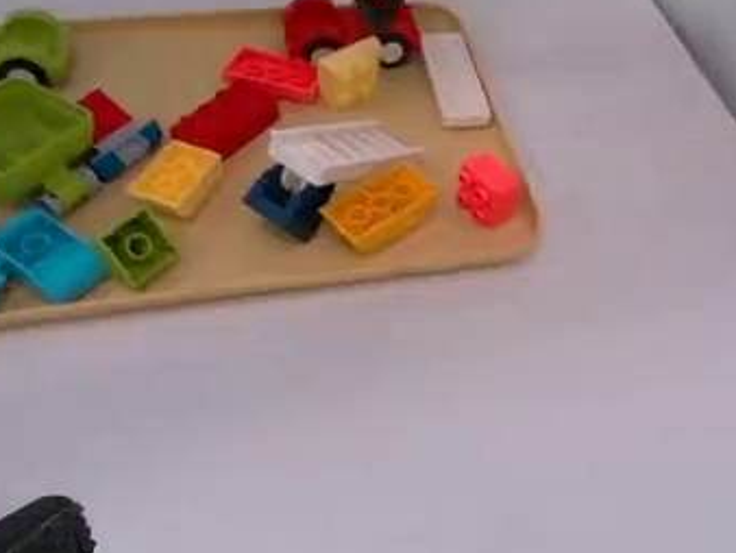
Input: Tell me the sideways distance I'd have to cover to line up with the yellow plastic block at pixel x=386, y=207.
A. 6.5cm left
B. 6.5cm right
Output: A. 6.5cm left
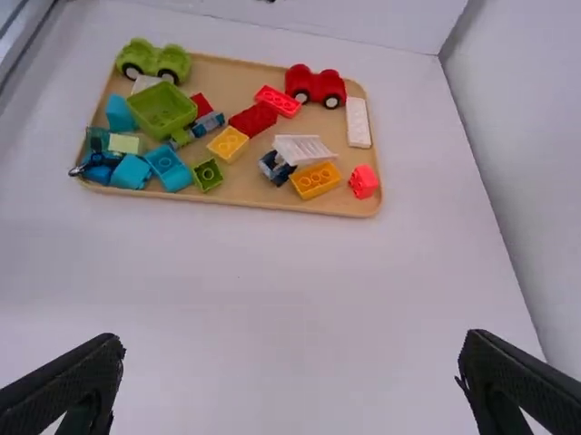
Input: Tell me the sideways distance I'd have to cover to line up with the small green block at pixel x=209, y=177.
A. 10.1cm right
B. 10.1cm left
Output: B. 10.1cm left
